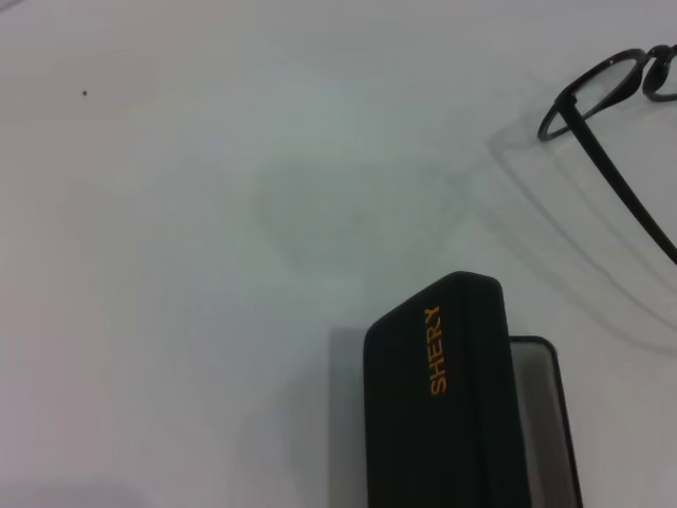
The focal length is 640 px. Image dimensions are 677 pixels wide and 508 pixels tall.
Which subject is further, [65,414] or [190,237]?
[190,237]

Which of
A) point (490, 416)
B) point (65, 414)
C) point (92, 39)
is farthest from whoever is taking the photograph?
point (92, 39)

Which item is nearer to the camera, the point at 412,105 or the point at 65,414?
the point at 65,414

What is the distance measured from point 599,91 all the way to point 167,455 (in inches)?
11.72

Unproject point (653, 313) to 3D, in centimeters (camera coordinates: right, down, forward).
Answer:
(15.1, 2.6, 30.5)

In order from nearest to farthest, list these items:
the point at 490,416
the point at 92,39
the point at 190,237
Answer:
the point at 490,416 → the point at 190,237 → the point at 92,39

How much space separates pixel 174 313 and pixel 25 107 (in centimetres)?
12.6

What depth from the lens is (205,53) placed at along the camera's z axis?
1.103 ft

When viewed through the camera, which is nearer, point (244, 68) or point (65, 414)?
point (65, 414)

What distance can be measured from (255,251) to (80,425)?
0.328 ft

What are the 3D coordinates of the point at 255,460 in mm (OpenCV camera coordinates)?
(-29, 78, 248)

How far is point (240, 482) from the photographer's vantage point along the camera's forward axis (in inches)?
9.61

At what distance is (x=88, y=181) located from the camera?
0.29m

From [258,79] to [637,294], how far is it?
8.44 inches

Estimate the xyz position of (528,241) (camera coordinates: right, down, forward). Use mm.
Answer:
(95, -8, 313)

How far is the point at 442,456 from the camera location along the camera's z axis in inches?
7.47

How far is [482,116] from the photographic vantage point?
346 millimetres

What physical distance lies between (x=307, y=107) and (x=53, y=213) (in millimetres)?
132

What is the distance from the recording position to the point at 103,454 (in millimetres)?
241

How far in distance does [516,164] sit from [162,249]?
7.20 inches

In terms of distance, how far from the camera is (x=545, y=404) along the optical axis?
0.877ft

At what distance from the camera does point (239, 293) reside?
279 millimetres

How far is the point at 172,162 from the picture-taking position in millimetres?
304
